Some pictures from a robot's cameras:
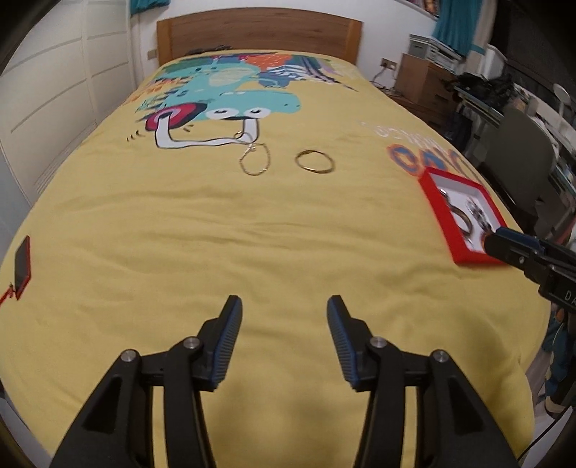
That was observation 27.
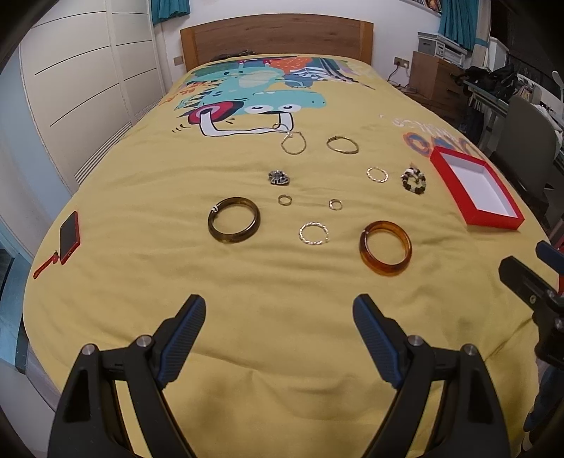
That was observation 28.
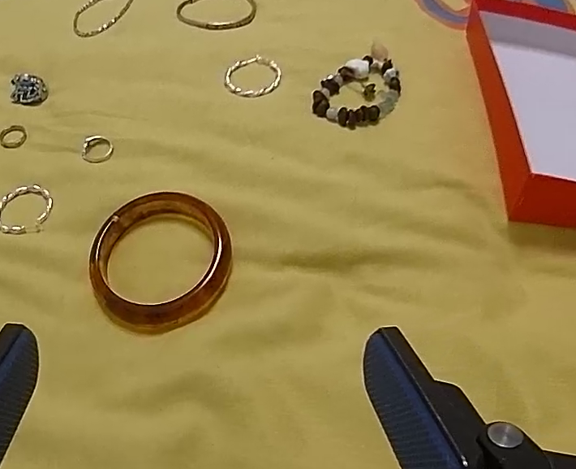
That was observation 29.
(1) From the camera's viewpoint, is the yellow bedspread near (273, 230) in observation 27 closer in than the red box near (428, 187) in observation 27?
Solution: Yes.
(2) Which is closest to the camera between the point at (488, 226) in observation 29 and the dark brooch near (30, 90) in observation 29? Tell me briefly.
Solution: The point at (488, 226) in observation 29, I think.
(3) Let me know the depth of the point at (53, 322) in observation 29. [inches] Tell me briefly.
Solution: Its depth is about 9.1 inches.
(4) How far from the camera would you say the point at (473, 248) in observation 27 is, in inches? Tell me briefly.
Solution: Roughly 11.5 inches from the viewpoint.
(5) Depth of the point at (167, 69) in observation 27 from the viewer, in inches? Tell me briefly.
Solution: It's roughly 35.5 inches from the lens.
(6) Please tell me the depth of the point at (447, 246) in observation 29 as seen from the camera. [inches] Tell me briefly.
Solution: Somewhere near 10.3 inches.
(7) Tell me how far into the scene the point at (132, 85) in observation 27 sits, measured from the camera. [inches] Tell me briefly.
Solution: Roughly 44.7 inches.
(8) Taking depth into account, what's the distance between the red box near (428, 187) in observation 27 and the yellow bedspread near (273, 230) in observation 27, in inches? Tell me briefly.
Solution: 12.1 inches
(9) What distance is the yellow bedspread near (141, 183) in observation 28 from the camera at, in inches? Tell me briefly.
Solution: Approximately 15.2 inches.
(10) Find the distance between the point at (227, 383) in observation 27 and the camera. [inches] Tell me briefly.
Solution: Maybe 6.8 inches.
